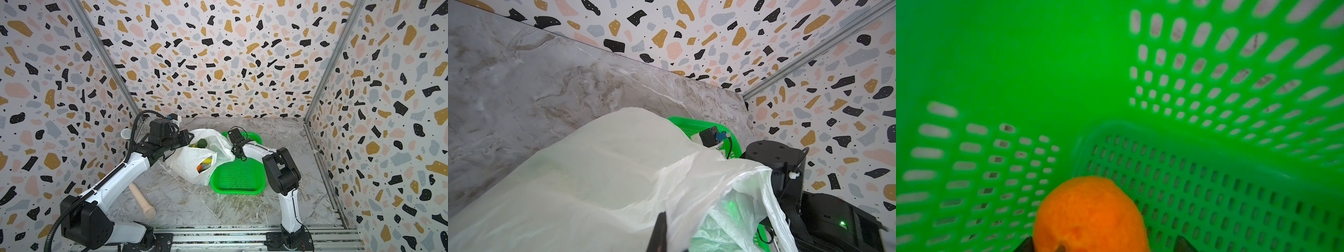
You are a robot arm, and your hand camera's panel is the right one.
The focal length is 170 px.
[INFO] nearest to gripper (the orange seen at <1091, 239> | the green basket seen at <1233, 77>): orange
